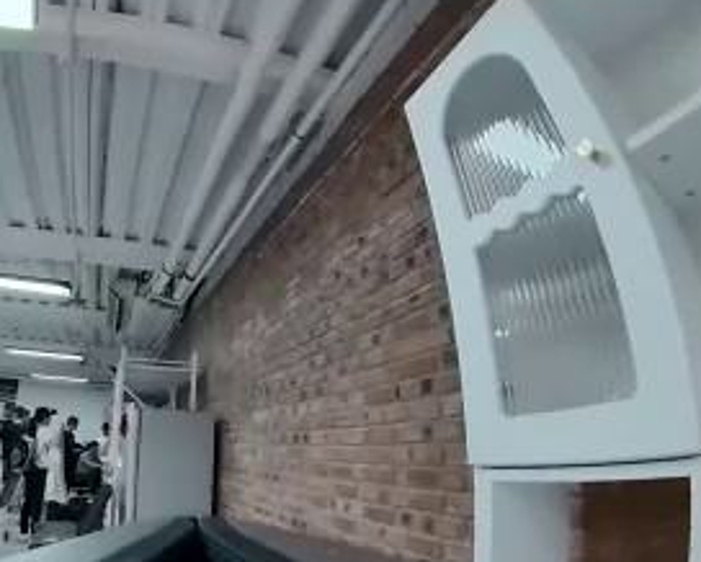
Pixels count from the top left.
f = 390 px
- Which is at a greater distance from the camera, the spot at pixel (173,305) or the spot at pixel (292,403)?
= spot at pixel (173,305)
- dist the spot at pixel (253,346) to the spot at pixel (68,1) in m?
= 1.8
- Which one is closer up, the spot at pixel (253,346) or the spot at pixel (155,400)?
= spot at pixel (253,346)
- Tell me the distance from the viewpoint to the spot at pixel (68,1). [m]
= 1.0
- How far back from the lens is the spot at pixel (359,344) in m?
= 1.3
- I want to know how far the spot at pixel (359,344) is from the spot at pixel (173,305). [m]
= 2.2
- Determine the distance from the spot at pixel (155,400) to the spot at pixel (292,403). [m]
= 2.1
